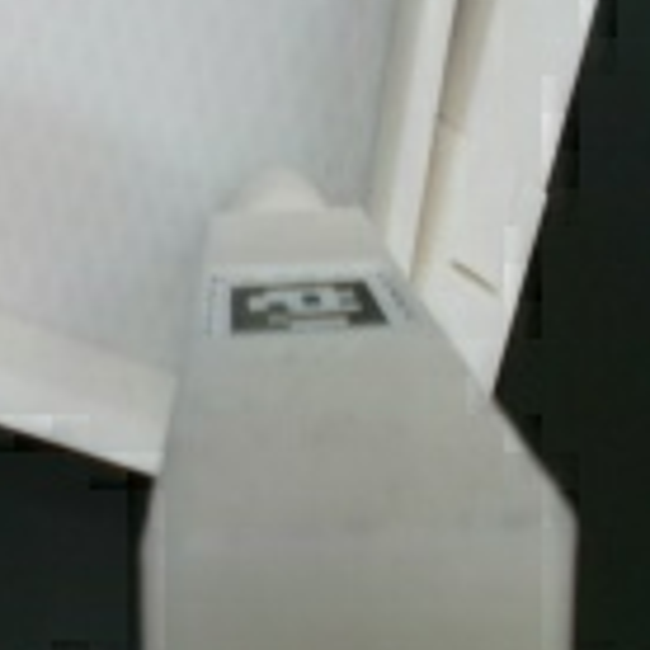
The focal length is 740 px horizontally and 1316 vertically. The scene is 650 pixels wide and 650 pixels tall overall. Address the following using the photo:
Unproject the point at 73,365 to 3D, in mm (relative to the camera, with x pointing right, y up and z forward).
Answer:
(-60, -5, 176)

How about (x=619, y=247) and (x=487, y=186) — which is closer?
(x=487, y=186)

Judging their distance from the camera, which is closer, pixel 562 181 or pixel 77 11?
pixel 77 11

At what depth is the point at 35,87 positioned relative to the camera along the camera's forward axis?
6.94 inches

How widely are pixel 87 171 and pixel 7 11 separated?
27mm

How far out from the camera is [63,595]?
0.196 m

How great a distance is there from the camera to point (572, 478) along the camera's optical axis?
20.9 cm

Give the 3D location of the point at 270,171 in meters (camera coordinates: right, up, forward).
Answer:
(-0.014, 0.022, 0.185)

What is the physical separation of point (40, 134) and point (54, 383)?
0.119ft

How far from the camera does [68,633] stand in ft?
0.650

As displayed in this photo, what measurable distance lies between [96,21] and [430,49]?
0.079 metres

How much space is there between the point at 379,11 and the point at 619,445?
0.095m

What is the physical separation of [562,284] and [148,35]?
11.3 centimetres

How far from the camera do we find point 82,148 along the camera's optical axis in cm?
18.0

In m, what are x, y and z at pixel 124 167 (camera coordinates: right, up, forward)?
(-0.049, 0.022, 0.182)

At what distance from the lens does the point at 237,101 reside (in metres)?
0.183

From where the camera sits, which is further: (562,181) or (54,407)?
(562,181)

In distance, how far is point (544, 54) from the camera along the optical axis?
162mm

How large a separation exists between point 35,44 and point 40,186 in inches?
0.75

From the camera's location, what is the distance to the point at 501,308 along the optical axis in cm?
16.9

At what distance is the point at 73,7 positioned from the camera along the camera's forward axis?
17.5 centimetres
